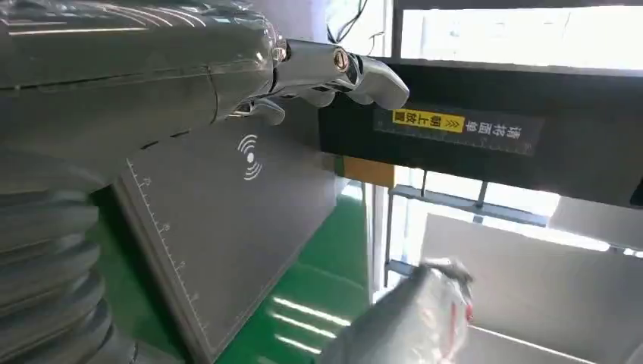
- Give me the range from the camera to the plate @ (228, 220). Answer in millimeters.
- about 378 mm
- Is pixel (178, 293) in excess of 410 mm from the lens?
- no
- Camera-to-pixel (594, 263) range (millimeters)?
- about 2292 mm
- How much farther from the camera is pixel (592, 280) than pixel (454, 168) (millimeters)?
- about 1882 mm
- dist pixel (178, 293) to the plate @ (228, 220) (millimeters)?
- about 93 mm
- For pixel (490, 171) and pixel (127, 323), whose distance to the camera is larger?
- pixel (490, 171)
